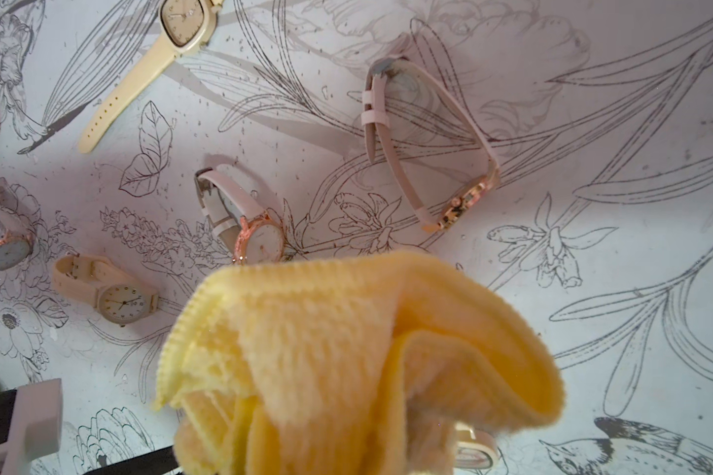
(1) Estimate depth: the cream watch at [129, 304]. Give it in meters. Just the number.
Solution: 0.231
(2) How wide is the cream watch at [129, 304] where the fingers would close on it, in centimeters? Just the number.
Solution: 3.2
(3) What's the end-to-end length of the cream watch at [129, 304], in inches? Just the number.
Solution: 3.2
